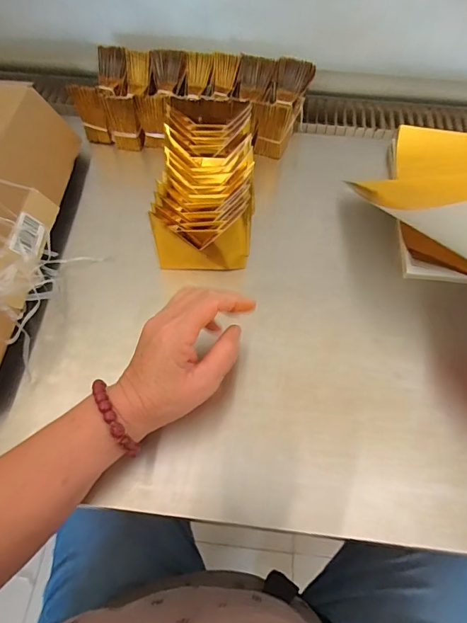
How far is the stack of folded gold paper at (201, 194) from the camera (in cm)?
48.2
